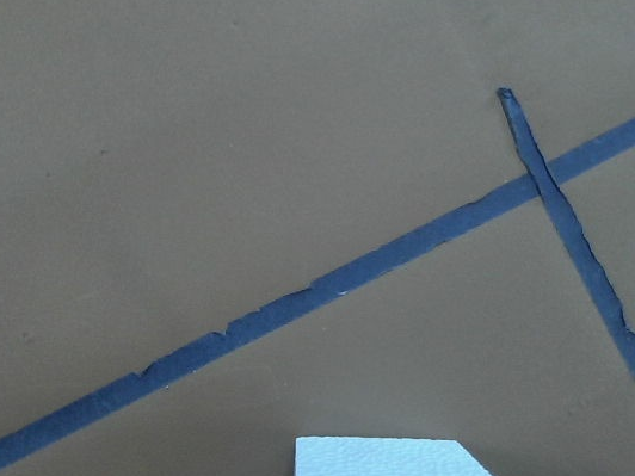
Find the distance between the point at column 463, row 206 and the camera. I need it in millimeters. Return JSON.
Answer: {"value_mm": 207}
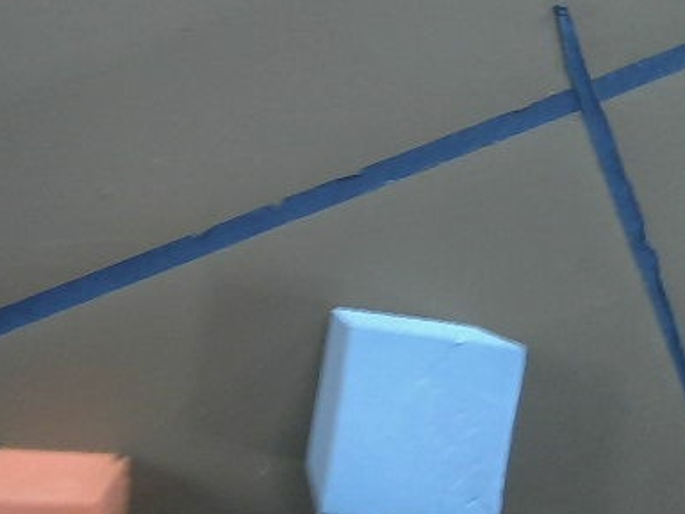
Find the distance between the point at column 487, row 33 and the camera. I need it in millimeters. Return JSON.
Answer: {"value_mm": 329}
